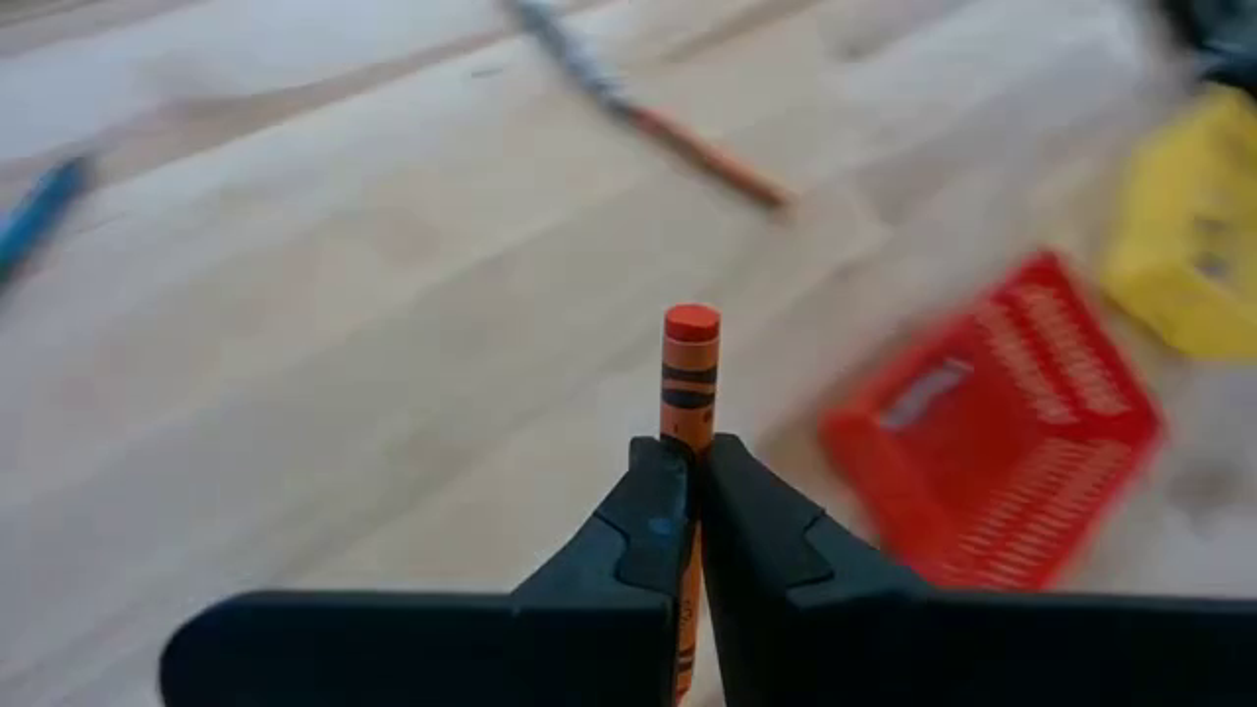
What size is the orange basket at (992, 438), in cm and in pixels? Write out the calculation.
Real span ≈ 15.2 cm
Edges: (882, 535), (1122, 360)
Span in the image = √((1122 − 882)² + (535 − 360)²) = 297 px
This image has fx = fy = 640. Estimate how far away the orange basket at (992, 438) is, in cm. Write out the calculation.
Depth = focal length × real span / span in the image = 640 × 15.2 / 297 = 32.8 cm
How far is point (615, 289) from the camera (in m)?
0.293
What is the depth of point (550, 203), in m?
0.291
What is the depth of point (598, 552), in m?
0.065
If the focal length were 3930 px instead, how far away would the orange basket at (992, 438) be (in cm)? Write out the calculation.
Depth = focal length × real span / span in the image = 3930 × 15.2 / 297 = 201.1 cm
